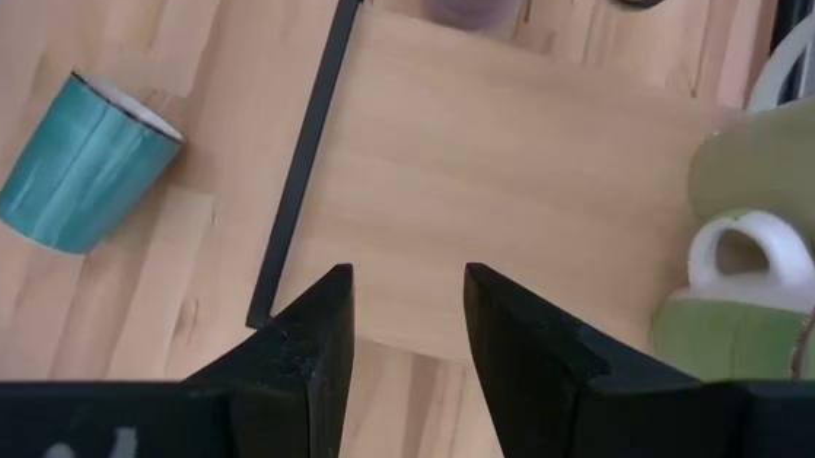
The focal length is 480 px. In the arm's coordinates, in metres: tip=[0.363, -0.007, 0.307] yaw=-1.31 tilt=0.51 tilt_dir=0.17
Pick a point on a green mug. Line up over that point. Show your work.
Green mug: pixel (747, 327)
Where the gripper would land: (374, 271)
Offset right in the image ≈ 0.163 m
Offset up in the image ≈ -0.024 m
Image right, in the arm's axes = (cos(yaw), sin(yaw)) = (cos(-1.31), sin(-1.31)) = (0.258, -0.966)
Image up, in the arm's axes = (-sin(yaw), cos(yaw)) = (0.966, 0.258)
Move = offset right × image right + offset up × image up = 0.163 × (0.258, -0.966) + (-0.024) × (0.966, 0.258) = (0.019, -0.164) m
Target = tip + move = (0.363, -0.007) + (0.019, -0.164) = (0.382, -0.171) m
Length of the move = √(0.019² + (-0.164)²) = 0.165 m
Lined up before the move (within 0.02 m)? 0.165 ≥ 0.02, so no
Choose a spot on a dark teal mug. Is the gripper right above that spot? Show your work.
Dark teal mug: pixel (102, 146)
Where the gripper would land: (374, 271)
Offset right in the image ≈ -0.187 m
Offset up in the image ≈ 0.085 m
Image right, in the arm's axes = (cos(yaw), sin(yaw)) = (cos(-1.31), sin(-1.31)) = (0.258, -0.966)
Image up, in the arm's axes = (-sin(yaw), cos(yaw)) = (0.966, 0.258)
Move = offset right × image right + offset up × image up = -0.187 × (0.258, -0.966) + 0.085 × (0.966, 0.258) = (0.034, 0.203) m
Target = tip + move = (0.363, -0.007) + (0.034, 0.203) = (0.397, 0.196) m
Length of the move = √(0.034² + 0.203²) = 0.206 m
Lined up (within 0.02 m)? 0.206 ≥ 0.02, so no
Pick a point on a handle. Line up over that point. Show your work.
Handle: pixel (783, 245)
Where the gripper would land: (374, 271)
Offset right in the image ≈ 0.178 m
Offset up in the image ≈ 0.012 m
Image right, in the arm's axes = (cos(yaw), sin(yaw)) = (cos(-1.31), sin(-1.31)) = (0.258, -0.966)
Image up, in the arm's axes = (-sin(yaw), cos(yaw)) = (0.966, 0.258)
Move = offset right × image right + offset up × image up = 0.178 × (0.258, -0.966) + 0.012 × (0.966, 0.258) = (0.058, -0.169) m
Target = tip + move = (0.363, -0.007) + (0.058, -0.169) = (0.421, -0.176) m
Length of the move = √(0.058² + (-0.169)²) = 0.179 m
Lined up before the move (within 0.02 m)? 0.179 ≥ 0.02, so no
